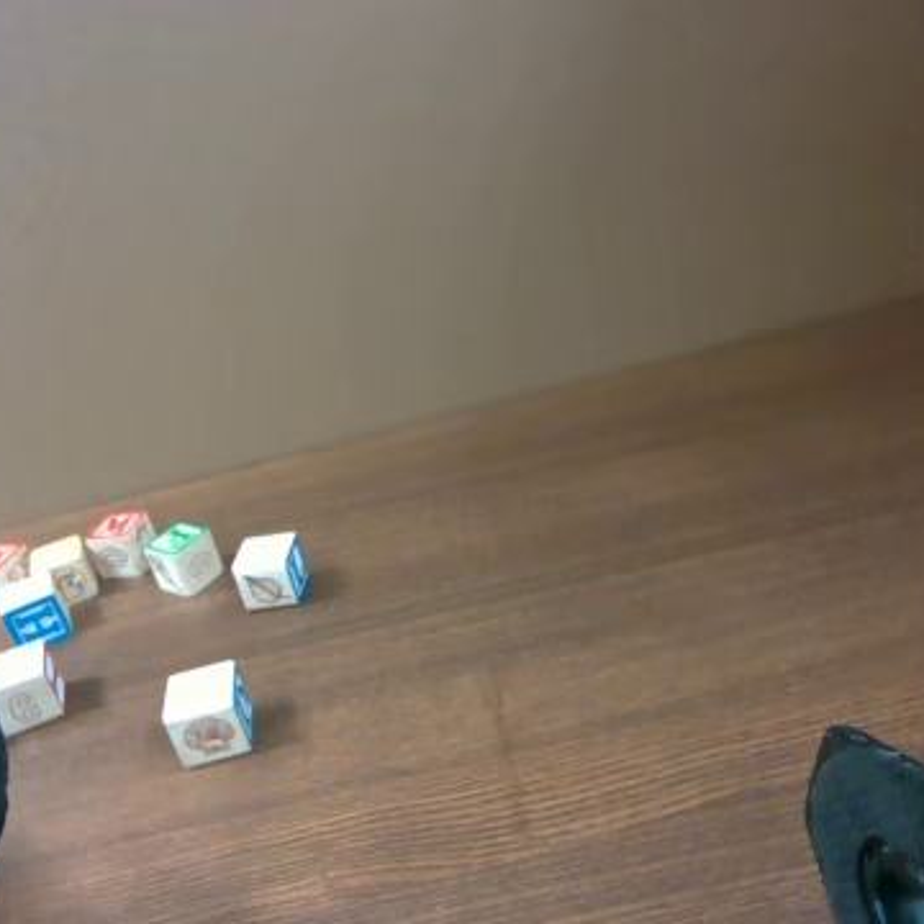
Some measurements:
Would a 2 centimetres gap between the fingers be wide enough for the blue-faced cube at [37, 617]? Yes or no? No
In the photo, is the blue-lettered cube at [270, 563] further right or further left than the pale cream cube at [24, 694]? Right
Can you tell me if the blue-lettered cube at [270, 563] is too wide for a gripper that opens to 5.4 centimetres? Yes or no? No
